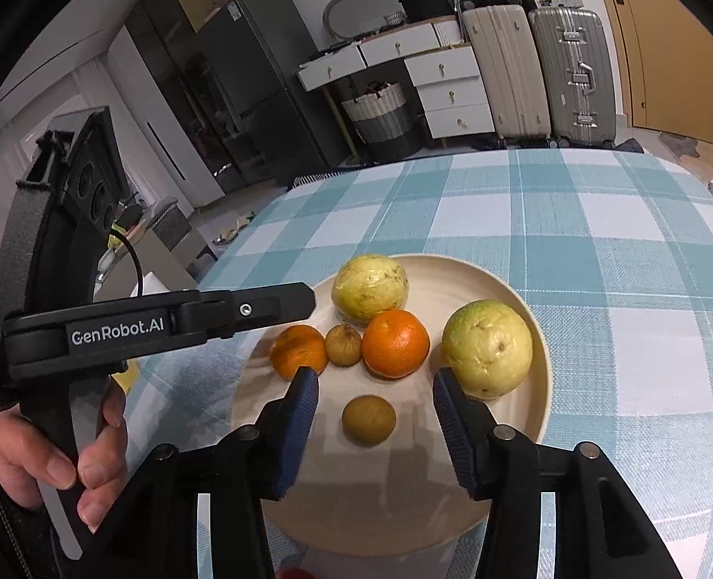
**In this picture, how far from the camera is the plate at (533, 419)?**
11.2 cm

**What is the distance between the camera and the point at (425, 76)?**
117.6 cm

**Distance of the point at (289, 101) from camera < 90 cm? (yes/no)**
No

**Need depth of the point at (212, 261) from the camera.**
164.2 cm

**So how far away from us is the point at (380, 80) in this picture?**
159.6 cm

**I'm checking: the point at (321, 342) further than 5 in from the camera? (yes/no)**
Yes

